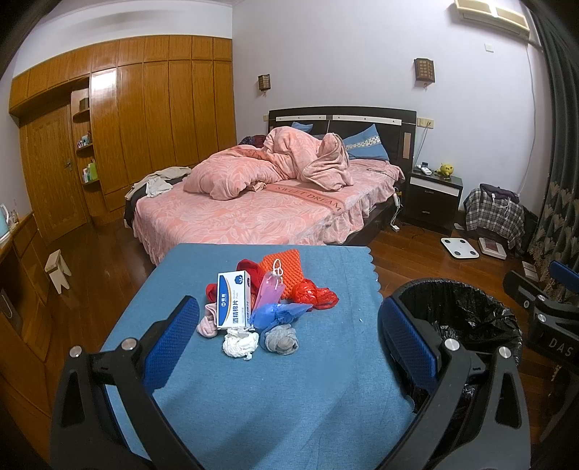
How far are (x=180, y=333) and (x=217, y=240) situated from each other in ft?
2.327

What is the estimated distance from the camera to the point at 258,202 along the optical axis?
1090 mm

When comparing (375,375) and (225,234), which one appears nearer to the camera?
(375,375)

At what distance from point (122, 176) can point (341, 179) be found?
2765mm

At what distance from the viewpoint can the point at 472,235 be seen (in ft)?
5.009

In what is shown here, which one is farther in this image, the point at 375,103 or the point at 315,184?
the point at 375,103

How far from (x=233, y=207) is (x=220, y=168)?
0.862 ft

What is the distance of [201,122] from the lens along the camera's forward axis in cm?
291.5

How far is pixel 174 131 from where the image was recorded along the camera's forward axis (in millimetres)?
2627

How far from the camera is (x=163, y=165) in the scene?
269.3cm

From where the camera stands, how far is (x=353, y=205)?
1.196 metres

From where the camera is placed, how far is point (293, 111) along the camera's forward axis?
2552 mm

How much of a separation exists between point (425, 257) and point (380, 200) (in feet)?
1.758

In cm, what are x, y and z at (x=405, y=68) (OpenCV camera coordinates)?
(112.5, -167.1, 149.6)

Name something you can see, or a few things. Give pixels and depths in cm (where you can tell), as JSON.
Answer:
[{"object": "blue bag", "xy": [276, 314], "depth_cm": 35.0}, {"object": "pink plastic pouch", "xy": [268, 293], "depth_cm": 37.3}, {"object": "blue-clothed table", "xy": [252, 379], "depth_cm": 29.4}, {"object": "orange foam net", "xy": [285, 268]}, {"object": "red bag", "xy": [314, 293], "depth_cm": 41.6}, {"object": "white scale", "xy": [459, 247], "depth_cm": 142.2}]

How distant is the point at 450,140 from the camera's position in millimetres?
1550

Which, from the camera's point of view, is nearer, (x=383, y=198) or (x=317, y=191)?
(x=317, y=191)

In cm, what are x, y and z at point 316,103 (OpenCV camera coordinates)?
(30.3, -162.9, 233.1)
